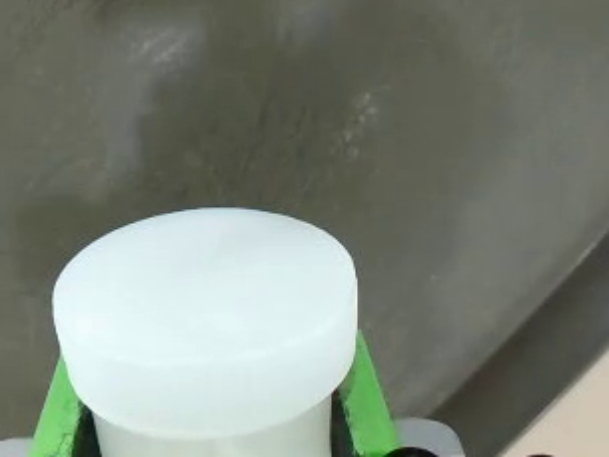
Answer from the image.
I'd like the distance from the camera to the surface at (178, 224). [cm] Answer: around 13.5 cm
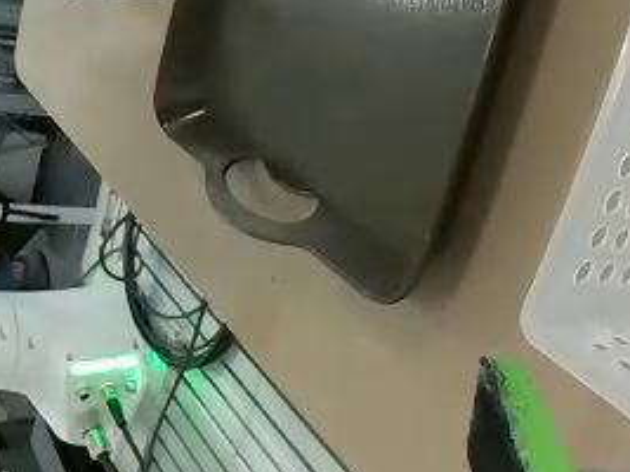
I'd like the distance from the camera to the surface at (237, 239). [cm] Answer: around 54.5 cm
